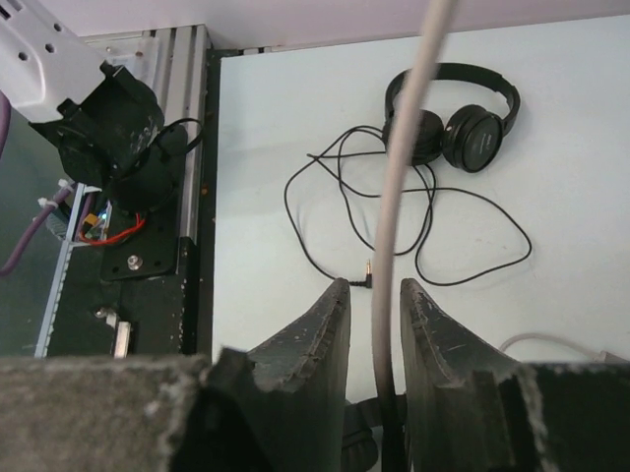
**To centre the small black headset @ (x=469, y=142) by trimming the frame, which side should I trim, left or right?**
left

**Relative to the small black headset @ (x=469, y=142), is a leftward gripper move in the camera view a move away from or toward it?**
away from

